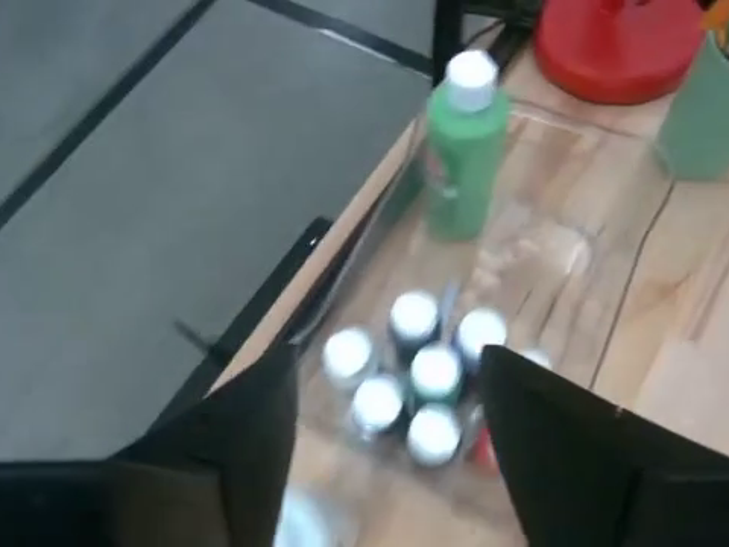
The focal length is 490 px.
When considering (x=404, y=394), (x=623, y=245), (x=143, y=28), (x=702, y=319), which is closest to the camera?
(x=404, y=394)

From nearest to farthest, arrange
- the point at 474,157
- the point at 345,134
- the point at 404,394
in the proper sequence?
the point at 404,394
the point at 474,157
the point at 345,134

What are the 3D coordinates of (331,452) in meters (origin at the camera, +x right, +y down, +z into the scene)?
(-0.024, 0.132, 0.362)

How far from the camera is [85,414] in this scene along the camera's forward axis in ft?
4.042

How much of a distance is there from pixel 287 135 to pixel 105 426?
0.957 meters

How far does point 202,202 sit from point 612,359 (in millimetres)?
1304

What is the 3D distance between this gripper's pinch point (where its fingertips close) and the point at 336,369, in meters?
0.174

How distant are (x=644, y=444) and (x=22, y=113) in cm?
212.1

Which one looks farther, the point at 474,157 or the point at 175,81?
the point at 175,81

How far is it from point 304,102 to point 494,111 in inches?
54.21

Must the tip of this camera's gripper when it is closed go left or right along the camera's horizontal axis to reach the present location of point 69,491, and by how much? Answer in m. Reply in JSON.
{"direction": "left", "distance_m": 0.029}

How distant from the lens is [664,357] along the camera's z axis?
1.179 feet

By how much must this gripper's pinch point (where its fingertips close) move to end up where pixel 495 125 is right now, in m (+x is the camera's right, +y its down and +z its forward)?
(0.069, -0.108, 0.183)

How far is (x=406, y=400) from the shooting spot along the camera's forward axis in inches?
10.95

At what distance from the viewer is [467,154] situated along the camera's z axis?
30.7 centimetres

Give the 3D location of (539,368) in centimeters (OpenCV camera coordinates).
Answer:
(3.3, 1.8, 9.3)

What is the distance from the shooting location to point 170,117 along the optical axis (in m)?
1.599

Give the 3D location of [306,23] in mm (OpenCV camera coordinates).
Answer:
(-204, -868, 1708)

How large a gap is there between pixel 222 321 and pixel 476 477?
3.461 feet

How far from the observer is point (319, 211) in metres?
1.400

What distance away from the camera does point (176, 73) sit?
66.09 inches

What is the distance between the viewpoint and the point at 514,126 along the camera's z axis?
45.4cm

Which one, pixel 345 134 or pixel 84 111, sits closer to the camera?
pixel 345 134

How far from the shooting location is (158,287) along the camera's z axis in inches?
53.34

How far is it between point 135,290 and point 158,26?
1.047m

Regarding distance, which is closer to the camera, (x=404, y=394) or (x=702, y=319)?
(x=404, y=394)

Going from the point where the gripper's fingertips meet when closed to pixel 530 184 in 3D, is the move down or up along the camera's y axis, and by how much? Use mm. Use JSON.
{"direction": "up", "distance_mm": 97}
